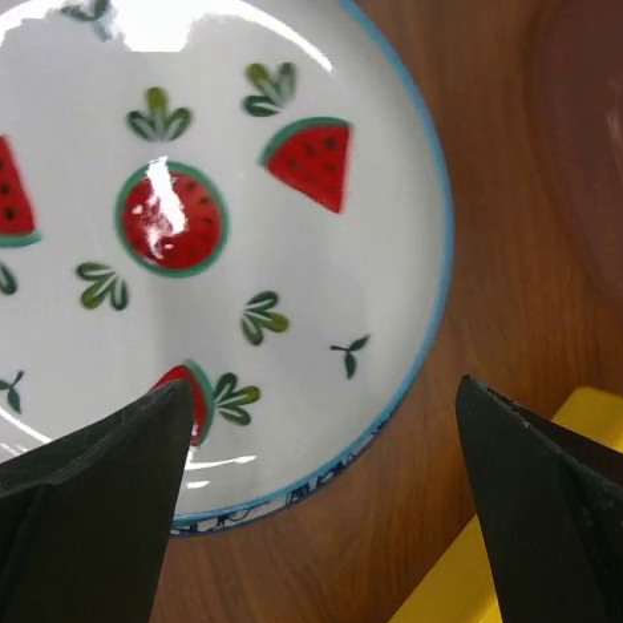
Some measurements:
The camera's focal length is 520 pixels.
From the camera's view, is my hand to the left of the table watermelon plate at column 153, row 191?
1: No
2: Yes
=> 1
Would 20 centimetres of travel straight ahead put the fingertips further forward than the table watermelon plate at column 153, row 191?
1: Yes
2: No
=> 1
